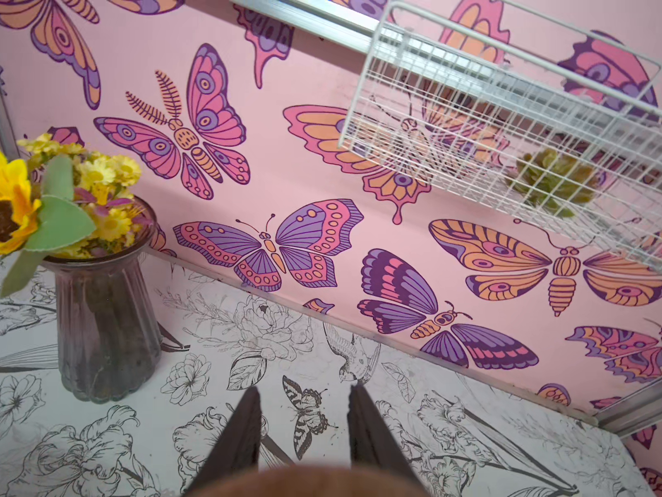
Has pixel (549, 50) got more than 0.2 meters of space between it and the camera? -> Yes.
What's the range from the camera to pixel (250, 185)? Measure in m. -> 0.426 meters.
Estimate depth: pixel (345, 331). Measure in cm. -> 51.4 centimeters.
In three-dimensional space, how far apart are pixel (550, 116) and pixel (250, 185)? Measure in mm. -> 373 millimeters.
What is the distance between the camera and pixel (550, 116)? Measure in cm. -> 31.1 centimeters.
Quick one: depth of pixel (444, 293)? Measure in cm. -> 50.2 centimeters.
